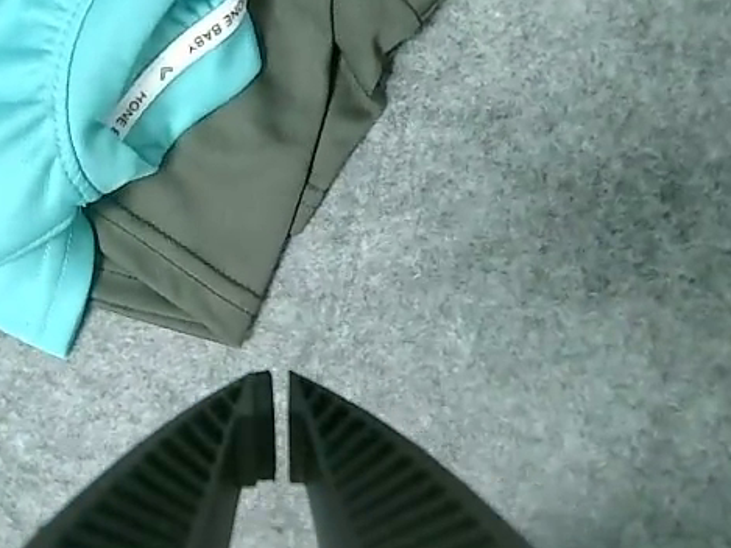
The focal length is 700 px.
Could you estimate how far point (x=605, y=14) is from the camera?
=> 0.233 meters
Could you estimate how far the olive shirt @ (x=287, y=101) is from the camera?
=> 0.235 meters
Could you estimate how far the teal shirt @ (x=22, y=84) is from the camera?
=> 0.203 meters
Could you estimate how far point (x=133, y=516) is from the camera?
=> 0.089 meters
